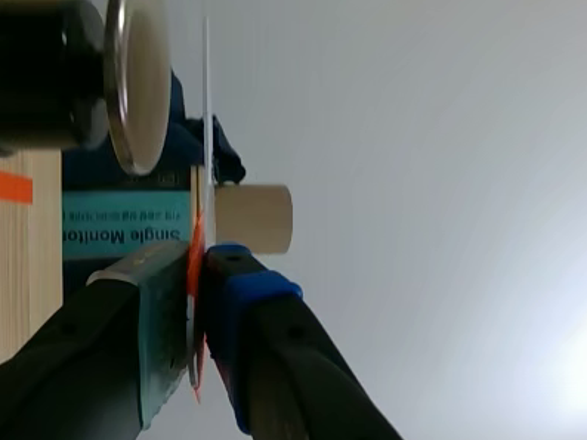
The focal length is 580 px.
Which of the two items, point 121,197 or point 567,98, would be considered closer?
point 121,197

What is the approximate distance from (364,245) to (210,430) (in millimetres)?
922

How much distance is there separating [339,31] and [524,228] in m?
0.60

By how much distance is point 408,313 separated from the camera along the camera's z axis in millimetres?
1446

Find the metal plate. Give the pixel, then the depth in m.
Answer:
(139, 67), 0.129 m

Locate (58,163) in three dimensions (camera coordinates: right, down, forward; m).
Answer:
(-0.201, -0.049, 0.484)

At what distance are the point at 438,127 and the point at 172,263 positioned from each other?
3.388ft

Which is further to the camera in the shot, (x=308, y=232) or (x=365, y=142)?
(x=308, y=232)

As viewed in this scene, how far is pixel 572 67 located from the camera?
3.322 ft

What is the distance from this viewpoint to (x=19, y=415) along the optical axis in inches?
2.56

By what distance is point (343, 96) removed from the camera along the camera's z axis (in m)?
1.04

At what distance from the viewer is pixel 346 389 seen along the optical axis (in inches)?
2.99

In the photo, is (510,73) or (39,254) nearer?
(39,254)

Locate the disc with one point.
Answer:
[204,105]

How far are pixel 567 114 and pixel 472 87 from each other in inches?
7.37

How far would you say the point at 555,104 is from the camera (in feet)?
3.47

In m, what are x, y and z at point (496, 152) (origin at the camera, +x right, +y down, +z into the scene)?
(0.381, -0.126, 1.124)

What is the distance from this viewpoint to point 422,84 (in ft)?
3.38

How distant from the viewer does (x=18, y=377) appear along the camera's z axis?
7.2cm
